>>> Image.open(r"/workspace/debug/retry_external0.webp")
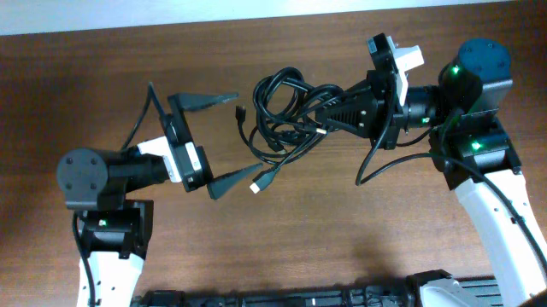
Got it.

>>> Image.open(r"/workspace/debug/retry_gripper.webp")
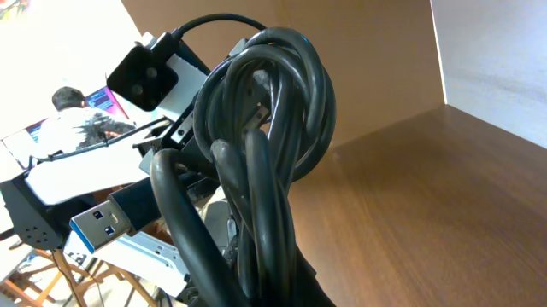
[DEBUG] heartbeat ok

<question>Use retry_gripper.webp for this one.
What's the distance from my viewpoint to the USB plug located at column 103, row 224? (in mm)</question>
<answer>258 mm</answer>
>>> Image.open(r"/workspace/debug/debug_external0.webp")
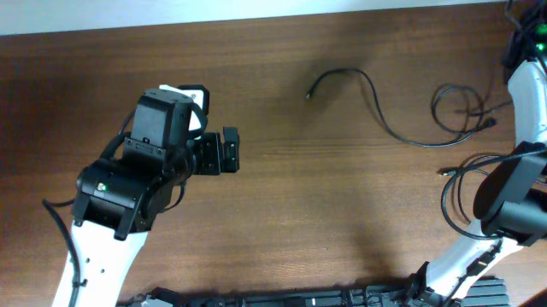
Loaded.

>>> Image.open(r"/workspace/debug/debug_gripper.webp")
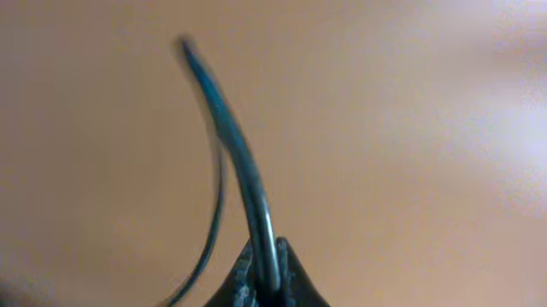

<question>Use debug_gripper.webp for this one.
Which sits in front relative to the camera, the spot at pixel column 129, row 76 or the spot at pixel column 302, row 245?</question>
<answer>the spot at pixel column 129, row 76</answer>
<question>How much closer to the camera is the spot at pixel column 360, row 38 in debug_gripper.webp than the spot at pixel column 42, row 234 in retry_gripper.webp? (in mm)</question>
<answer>134 mm</answer>
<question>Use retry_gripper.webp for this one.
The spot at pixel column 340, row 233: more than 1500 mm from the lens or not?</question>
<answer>nope</answer>
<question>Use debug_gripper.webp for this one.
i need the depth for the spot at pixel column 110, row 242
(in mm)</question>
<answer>344 mm</answer>
